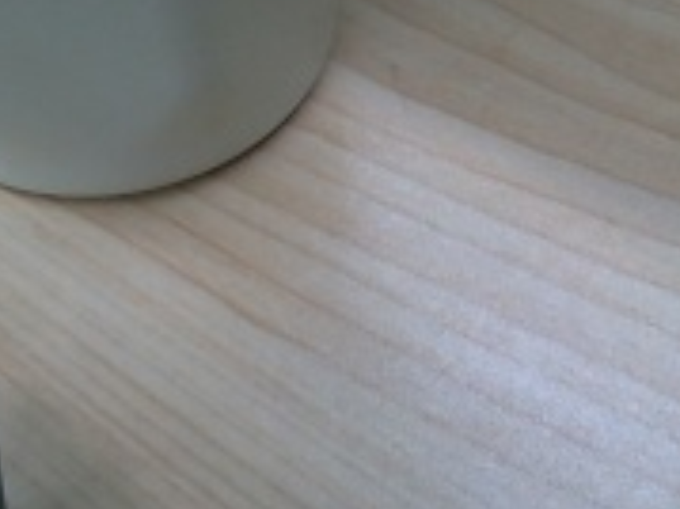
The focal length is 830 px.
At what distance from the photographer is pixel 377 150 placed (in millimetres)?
123

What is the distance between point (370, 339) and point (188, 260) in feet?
0.090

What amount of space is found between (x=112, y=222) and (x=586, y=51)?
3.05 inches

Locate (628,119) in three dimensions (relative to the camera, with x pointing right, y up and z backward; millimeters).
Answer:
(43, 20, -126)

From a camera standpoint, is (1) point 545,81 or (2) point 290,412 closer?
(2) point 290,412

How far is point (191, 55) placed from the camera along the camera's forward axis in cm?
9.8

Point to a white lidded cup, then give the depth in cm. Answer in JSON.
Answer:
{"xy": [77, 9], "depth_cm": 8.6}

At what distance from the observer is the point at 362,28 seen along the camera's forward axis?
0.445ft

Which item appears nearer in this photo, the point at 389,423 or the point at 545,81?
the point at 389,423

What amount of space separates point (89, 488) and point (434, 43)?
85 millimetres

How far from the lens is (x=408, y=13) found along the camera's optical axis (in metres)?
0.138

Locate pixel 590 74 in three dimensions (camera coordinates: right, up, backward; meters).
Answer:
(0.039, 0.028, -0.131)

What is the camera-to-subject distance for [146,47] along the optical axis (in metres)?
0.094

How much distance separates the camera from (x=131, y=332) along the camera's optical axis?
0.107 metres

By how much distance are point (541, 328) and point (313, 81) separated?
5.0 cm

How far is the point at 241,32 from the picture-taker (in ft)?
0.330

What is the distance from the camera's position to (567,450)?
0.099m

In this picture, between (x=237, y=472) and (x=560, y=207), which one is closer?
(x=237, y=472)
